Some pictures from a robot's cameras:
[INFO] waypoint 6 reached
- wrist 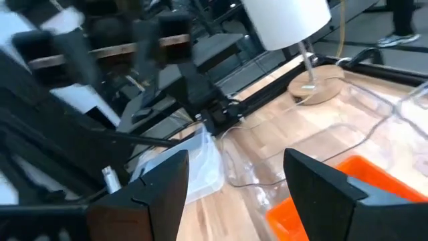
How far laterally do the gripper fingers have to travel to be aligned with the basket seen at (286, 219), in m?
right by 0.09 m

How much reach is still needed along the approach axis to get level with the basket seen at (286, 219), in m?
0.14 m

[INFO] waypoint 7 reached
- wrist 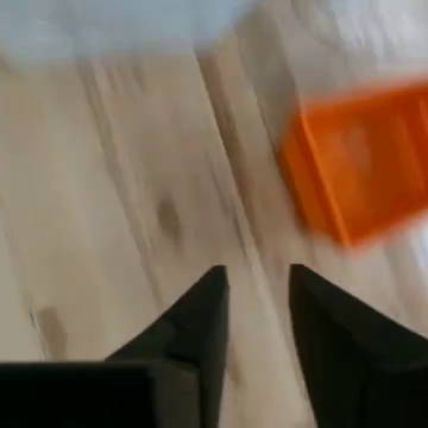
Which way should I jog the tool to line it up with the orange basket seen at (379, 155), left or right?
right

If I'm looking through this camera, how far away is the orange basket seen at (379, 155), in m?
0.37 m

